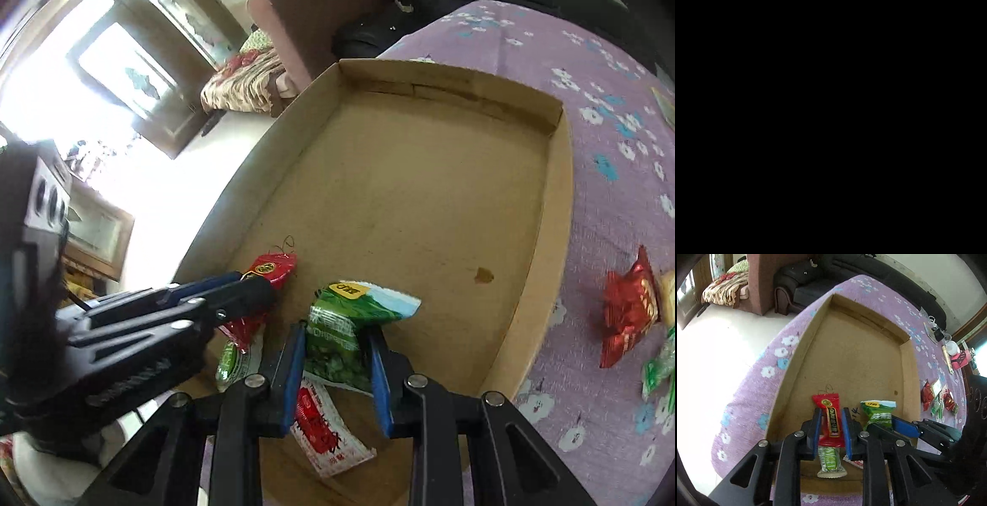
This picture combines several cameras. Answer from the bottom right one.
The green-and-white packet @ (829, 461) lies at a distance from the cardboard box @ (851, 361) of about 0.142 m.
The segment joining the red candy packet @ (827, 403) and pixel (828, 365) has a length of 0.056 m.
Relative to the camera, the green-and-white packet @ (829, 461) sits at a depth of 0.108 m.
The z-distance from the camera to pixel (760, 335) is 0.948 m.
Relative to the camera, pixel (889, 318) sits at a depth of 0.281 m.
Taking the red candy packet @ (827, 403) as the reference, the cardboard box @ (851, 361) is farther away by 0.046 m.
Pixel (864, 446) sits 0.069 m from the camera.
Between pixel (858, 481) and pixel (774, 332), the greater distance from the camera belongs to pixel (774, 332).
